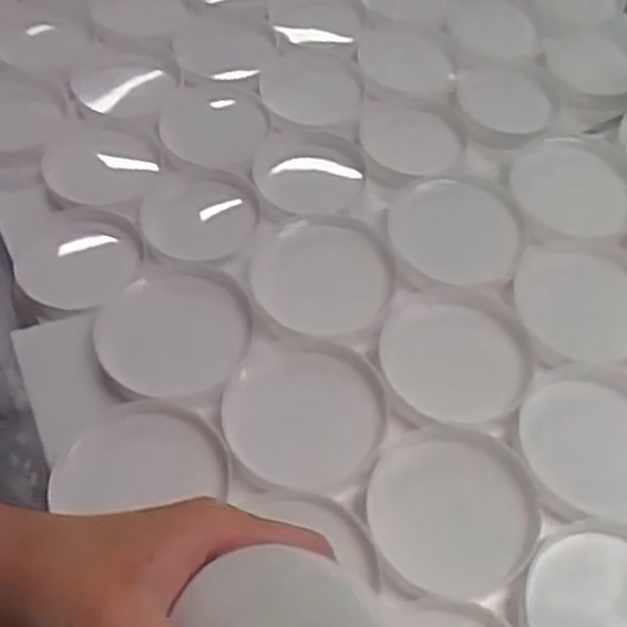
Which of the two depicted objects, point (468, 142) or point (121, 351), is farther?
point (468, 142)

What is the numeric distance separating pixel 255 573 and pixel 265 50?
0.473 meters

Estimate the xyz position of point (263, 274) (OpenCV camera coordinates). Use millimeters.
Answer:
(-26, -21, 443)

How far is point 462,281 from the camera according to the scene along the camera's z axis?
439 mm

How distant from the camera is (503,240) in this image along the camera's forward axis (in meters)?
0.460

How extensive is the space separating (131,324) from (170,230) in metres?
0.180

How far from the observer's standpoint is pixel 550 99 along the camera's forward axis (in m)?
0.622

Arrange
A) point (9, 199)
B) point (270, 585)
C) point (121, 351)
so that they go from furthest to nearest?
1. point (9, 199)
2. point (121, 351)
3. point (270, 585)

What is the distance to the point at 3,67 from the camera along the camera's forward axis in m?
0.626

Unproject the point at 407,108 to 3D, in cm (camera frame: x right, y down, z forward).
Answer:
(7.0, -15.3, 61.8)

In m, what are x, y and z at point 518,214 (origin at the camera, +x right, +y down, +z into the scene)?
(0.117, -0.057, 0.469)

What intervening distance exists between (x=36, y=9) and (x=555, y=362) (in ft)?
1.638

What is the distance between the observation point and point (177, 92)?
2.057 feet

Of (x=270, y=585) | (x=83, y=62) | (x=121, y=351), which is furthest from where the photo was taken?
(x=83, y=62)

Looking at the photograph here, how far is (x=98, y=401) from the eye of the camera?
0.408 metres

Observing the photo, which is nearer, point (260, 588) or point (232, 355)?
point (260, 588)

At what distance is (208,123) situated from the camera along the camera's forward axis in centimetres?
62.0

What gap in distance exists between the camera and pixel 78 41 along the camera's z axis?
653mm

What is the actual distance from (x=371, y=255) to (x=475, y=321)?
0.066 m

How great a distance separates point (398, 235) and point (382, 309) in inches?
2.01

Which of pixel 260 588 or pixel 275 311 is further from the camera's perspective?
pixel 275 311

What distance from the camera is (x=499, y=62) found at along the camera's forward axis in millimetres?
645

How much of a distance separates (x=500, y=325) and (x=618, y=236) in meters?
0.092
